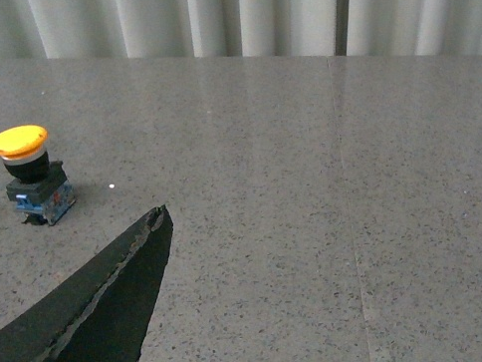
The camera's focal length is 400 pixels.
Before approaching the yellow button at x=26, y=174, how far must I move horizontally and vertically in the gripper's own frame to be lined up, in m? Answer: Move 0.209 m left and 0.113 m down.
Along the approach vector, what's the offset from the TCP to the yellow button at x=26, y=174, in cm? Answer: Estimated 16.7 cm.
